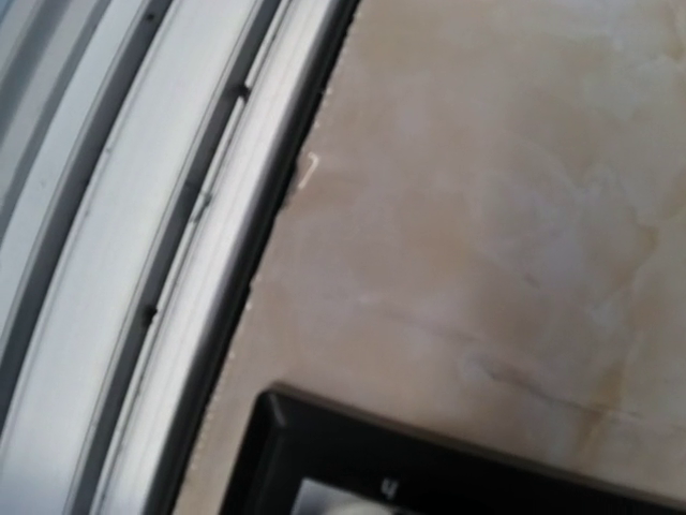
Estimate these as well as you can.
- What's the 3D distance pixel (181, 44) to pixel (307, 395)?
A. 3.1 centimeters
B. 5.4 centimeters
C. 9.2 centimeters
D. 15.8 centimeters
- C
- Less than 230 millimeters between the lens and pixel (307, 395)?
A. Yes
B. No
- A
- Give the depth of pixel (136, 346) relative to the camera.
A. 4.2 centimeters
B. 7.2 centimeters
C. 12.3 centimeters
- C
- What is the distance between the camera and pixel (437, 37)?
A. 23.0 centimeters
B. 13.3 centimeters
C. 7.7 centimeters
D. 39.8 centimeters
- B
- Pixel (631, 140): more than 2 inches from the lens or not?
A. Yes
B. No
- A
